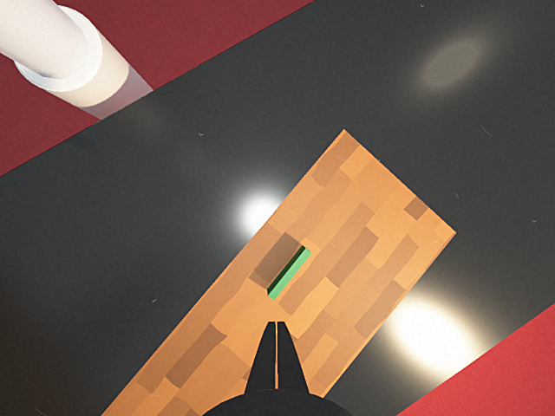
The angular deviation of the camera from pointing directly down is 6 deg.
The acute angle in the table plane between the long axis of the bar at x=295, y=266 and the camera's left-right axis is 51 deg.
